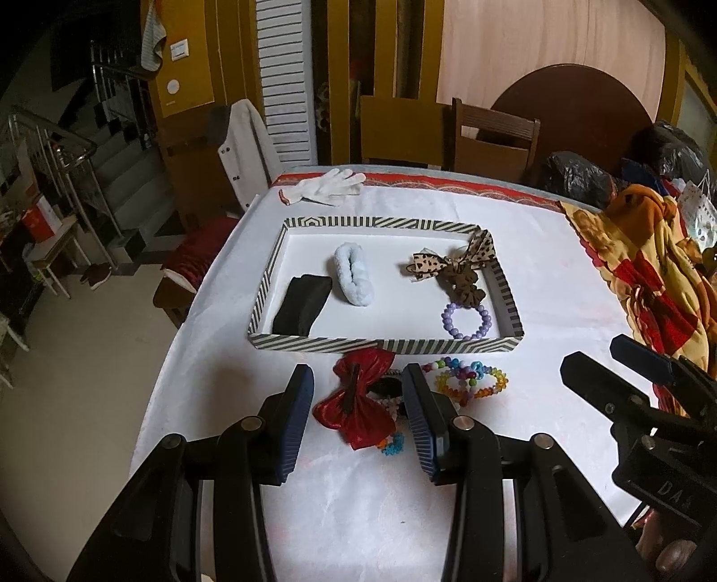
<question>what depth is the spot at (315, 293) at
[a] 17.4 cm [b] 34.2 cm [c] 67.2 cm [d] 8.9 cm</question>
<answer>[b] 34.2 cm</answer>
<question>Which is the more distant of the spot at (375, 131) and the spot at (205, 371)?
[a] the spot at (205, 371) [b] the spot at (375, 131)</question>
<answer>[b] the spot at (375, 131)</answer>
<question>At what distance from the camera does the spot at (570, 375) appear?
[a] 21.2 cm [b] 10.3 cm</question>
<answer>[b] 10.3 cm</answer>
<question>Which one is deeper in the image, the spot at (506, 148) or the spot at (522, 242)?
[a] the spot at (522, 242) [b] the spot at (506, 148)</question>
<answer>[b] the spot at (506, 148)</answer>
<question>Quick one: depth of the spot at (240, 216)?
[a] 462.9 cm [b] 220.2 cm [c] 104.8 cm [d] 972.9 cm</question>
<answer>[c] 104.8 cm</answer>
